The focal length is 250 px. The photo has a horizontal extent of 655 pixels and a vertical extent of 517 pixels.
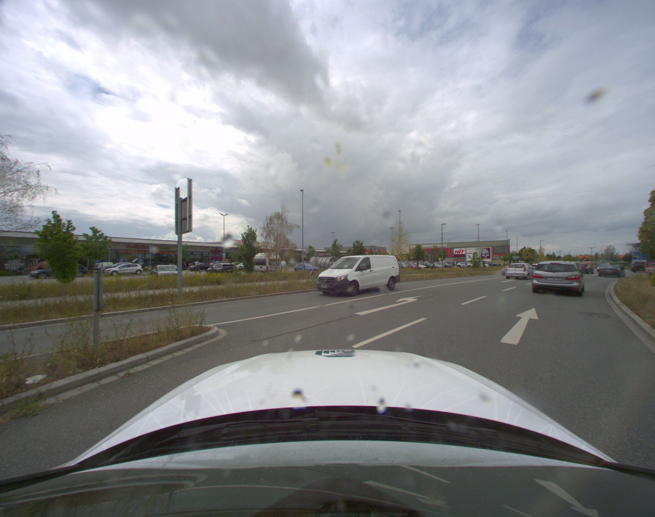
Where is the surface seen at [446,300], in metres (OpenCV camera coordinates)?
(4.35, 1.62, 9.29)

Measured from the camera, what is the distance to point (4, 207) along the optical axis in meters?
10.4

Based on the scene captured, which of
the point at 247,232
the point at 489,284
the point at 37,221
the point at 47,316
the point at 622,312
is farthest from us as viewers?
the point at 247,232

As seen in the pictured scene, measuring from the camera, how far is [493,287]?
14.0 meters

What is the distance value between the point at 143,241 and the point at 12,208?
4602 centimetres

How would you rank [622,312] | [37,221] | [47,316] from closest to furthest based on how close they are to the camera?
[47,316]
[622,312]
[37,221]

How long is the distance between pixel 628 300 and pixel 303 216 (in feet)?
87.9

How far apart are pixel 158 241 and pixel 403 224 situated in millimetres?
49748

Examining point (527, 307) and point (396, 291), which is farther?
point (396, 291)

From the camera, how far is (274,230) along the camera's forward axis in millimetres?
21167

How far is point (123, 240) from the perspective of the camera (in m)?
46.8

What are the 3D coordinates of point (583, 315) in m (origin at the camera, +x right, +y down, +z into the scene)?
(7.02, 1.60, 6.83)

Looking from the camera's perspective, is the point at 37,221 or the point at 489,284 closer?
the point at 37,221

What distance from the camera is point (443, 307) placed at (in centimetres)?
790

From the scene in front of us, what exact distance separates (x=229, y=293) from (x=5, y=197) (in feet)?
34.7

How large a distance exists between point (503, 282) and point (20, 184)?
27948 millimetres

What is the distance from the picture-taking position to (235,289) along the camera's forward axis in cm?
1130

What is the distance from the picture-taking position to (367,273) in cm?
1173

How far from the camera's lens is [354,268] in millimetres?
11495

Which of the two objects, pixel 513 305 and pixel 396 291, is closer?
pixel 513 305

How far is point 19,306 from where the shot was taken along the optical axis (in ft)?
23.9

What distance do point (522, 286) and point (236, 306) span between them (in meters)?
15.8

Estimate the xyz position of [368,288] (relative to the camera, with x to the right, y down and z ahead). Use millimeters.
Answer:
(1744, 1491, 11816)
